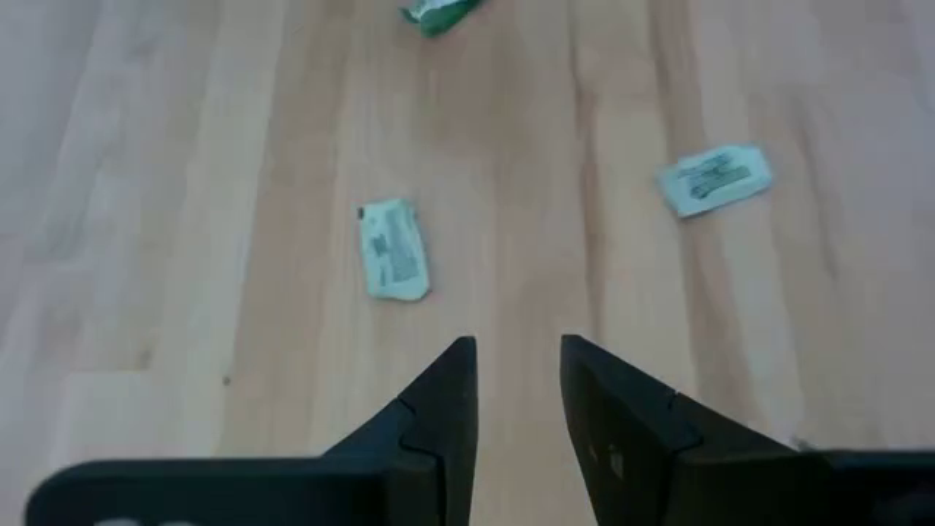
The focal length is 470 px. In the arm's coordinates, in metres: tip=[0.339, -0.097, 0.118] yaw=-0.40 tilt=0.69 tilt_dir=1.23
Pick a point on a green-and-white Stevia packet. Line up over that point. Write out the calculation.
Green-and-white Stevia packet: pixel (390, 238)
Where the gripper would land: (508, 394)
Gap right in the image ≈ -0.061 m
Gap up in the image ≈ 0.083 m
Image right, in the arm's axes = (cos(yaw), sin(yaw)) = (cos(-0.40), sin(-0.40)) = (0.921, -0.389)
Image up, in the arm's axes = (-sin(yaw), cos(yaw)) = (0.389, 0.921)
Move = gap right · image right + gap up · image up = -0.061 · (0.921, -0.389) + 0.083 · (0.389, 0.921) = (-0.024, 0.100) m
Target = tip + move = (0.339, -0.097) + (-0.024, 0.100) = (0.315, 0.003) m
Distance to move = √((-0.024)² + 0.100²) = 0.103 m
Lined up already (within 0.02 m)? 0.103 ≥ 0.02, so no
